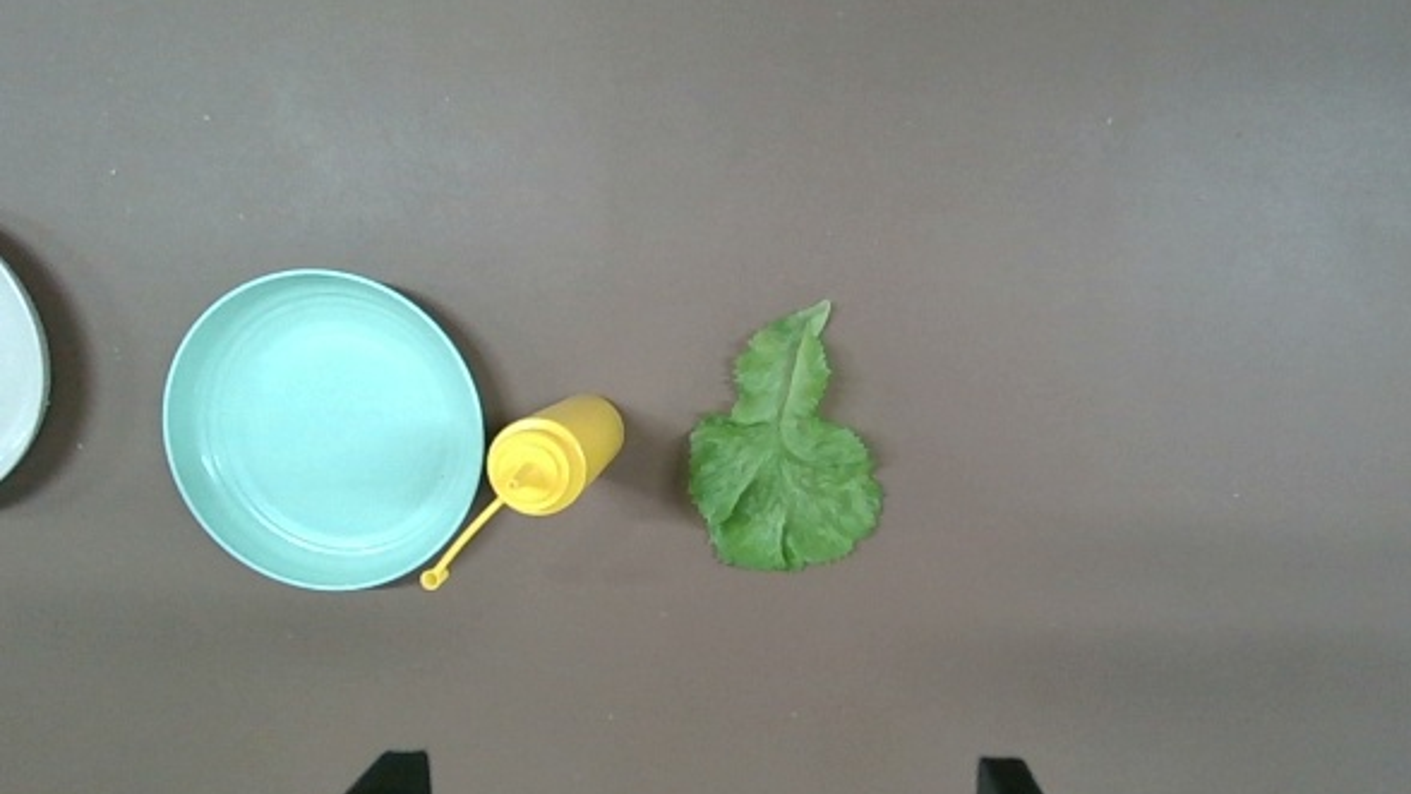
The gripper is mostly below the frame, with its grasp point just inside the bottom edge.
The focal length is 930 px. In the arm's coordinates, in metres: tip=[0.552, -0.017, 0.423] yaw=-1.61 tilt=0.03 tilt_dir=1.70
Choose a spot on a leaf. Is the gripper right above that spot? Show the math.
Leaf: at (785, 495)
Where the gripper would land: (768, 457)
Error right in the image: about 0.010 m
Error up in the image: about -0.025 m
Image right, in the arm's axes = (cos(yaw), sin(yaw)) = (cos(-1.61), sin(-1.61)) = (-0.039, -0.999)
Image up, in the arm's axes = (-sin(yaw), cos(yaw)) = (0.999, -0.039)
Move = error right * image right + error up * image up = 0.010 * (-0.039, -0.999) + (-0.025) * (0.999, -0.039) = (-0.025, -0.009) m
New position = tip + move = (0.552, -0.017) + (-0.025, -0.009) = (0.527, -0.026) m
Length of the move = sqrt((-0.025)^2 + (-0.009)^2) = 0.027 m
Lined up (within 0.02 m)? 0.027 >= 0.02, so no
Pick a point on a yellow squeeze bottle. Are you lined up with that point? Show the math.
Yellow squeeze bottle: at (545, 454)
Where the gripper would land: (768, 457)
Error right in the image: about -0.101 m
Error up in the image: about 0.021 m
Image right, in the arm's axes = (cos(yaw), sin(yaw)) = (cos(-1.61), sin(-1.61)) = (-0.039, -0.999)
Image up, in the arm's axes = (-sin(yaw), cos(yaw)) = (0.999, -0.039)
Move = error right * image right + error up * image up = -0.101 * (-0.039, -0.999) + 0.021 * (0.999, -0.039) = (0.025, 0.100) m
New position = tip + move = (0.552, -0.017) + (0.025, 0.100) = (0.577, 0.083) m
Length of the move = sqrt(0.025^2 + 0.100^2) = 0.103 m
Lined up (within 0.02 m)? 0.103 >= 0.02, so no
